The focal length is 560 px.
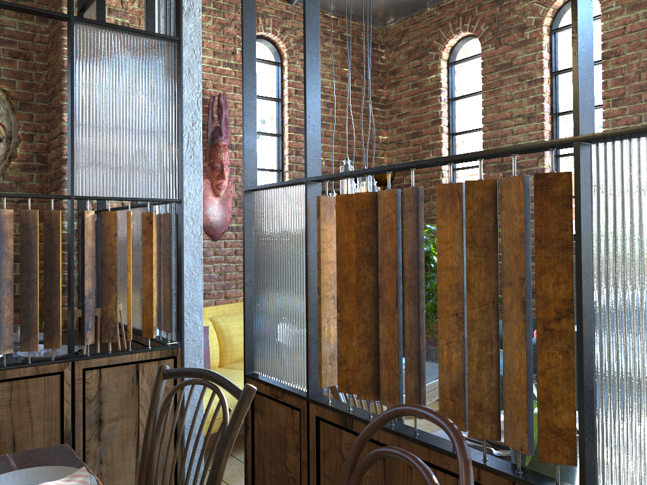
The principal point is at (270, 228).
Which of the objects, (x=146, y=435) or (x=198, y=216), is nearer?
(x=146, y=435)

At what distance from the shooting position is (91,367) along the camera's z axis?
2064 mm

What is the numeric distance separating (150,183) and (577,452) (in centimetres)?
169

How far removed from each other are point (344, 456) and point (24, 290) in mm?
1245

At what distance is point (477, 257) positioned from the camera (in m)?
1.08

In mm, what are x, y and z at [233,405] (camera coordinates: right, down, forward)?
(-209, 1011, 3168)

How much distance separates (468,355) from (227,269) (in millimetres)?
3420

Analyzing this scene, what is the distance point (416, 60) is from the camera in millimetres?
5083

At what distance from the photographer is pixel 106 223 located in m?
2.13

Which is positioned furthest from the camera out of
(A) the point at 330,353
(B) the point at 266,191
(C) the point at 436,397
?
(C) the point at 436,397

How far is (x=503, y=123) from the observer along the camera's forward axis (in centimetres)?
435

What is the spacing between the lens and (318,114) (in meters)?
1.54

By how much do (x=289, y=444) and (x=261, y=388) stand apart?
189mm

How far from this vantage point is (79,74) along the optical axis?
2078 mm

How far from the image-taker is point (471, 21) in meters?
4.60

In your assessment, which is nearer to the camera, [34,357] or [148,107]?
[148,107]

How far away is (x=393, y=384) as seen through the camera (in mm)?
1264

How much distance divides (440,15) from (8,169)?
3.72 m

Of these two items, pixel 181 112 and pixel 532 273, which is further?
pixel 532 273

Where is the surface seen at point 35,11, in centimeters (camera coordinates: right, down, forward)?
(-84, -77, 199)

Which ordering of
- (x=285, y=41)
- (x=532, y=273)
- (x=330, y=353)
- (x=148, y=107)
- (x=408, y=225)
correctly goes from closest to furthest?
(x=408, y=225), (x=330, y=353), (x=148, y=107), (x=532, y=273), (x=285, y=41)

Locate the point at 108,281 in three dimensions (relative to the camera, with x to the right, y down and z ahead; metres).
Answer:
(-0.62, 0.21, 2.12)

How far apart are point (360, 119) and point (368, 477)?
430 centimetres
